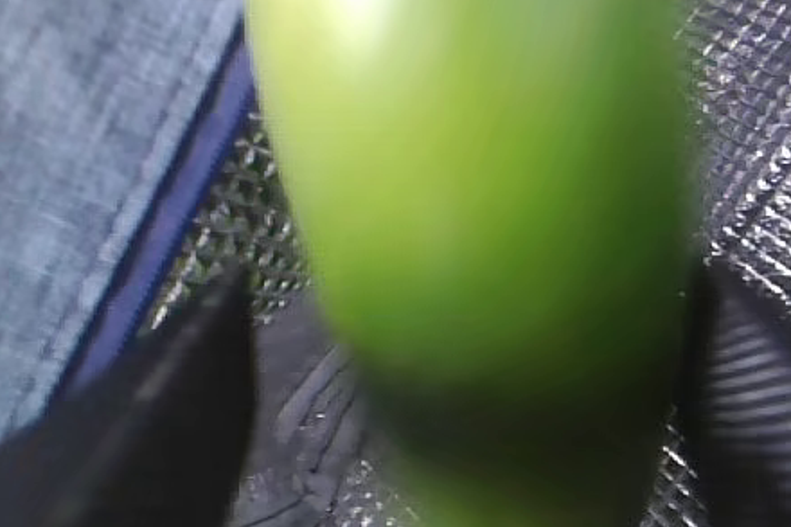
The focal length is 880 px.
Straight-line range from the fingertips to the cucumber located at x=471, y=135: 0.045 meters.
